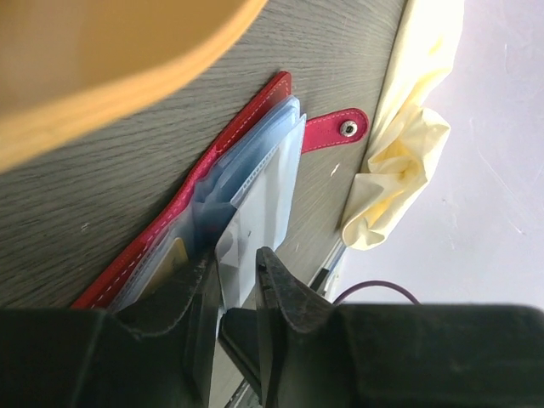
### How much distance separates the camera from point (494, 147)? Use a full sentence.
The depth of point (494, 147) is 58.8 centimetres.

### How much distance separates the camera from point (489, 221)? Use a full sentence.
The depth of point (489, 221) is 62.3 centimetres.

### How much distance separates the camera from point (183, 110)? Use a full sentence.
The depth of point (183, 110) is 10.6 centimetres.

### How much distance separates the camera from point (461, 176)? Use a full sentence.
The depth of point (461, 176) is 61.8 centimetres.

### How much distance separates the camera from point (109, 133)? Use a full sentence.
The depth of point (109, 133) is 8.2 centimetres.

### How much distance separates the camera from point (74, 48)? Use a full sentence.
The depth of point (74, 48) is 6.7 centimetres.

